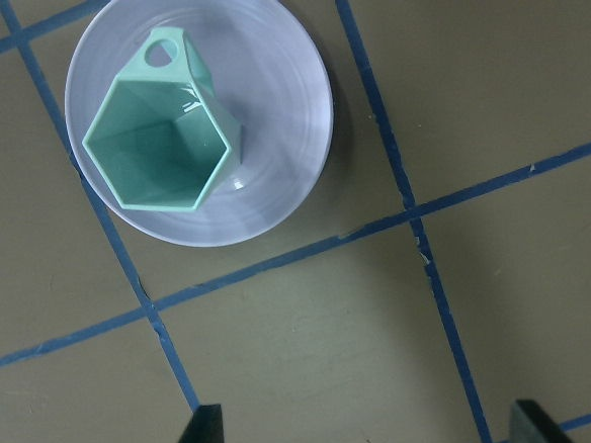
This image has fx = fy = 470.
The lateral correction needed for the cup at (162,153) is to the left.
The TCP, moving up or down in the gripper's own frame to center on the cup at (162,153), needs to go 0.10 metres up.
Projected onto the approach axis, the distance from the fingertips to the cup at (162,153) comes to 0.21 metres.
